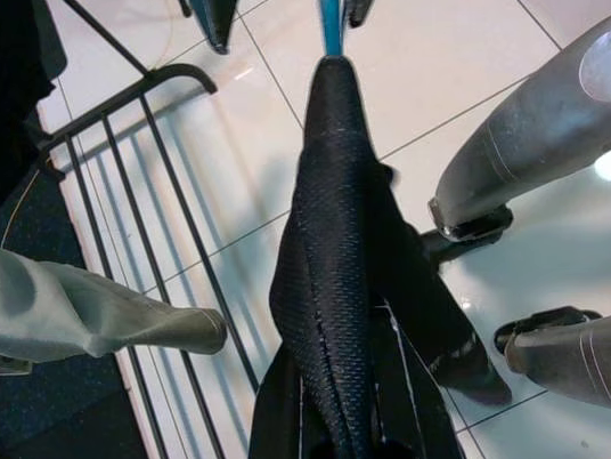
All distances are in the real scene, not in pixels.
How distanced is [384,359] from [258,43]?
1156 millimetres

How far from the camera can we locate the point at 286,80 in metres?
1.082

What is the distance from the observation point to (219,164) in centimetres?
106.8

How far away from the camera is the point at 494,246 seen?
0.866 m

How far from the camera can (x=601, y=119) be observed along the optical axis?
331 mm

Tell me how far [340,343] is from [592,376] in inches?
17.23

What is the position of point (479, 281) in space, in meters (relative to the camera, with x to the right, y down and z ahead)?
(0.320, 0.096, 0.856)

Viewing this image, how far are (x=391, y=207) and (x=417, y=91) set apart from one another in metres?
0.959

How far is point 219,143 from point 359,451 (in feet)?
3.493

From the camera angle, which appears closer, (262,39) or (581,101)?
(581,101)

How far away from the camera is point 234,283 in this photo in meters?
0.983

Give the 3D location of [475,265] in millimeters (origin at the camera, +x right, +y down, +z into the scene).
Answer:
(317, 67, 866)

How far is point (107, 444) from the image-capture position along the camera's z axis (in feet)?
3.107

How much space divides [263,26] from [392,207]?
112.7cm

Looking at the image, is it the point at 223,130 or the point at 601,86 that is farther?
the point at 223,130

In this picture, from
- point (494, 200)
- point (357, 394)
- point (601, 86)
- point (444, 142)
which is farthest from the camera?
point (444, 142)

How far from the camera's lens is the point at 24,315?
0.314m

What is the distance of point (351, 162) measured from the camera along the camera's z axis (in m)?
0.090

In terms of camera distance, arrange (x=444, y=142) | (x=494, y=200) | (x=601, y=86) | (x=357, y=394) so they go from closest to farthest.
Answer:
(x=357, y=394)
(x=601, y=86)
(x=494, y=200)
(x=444, y=142)

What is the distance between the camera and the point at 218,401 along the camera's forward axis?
0.928 metres

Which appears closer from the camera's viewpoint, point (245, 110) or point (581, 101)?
point (581, 101)

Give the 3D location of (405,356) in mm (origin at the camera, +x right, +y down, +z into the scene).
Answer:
(17, 22, 80)

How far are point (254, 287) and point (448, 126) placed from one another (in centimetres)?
52.5
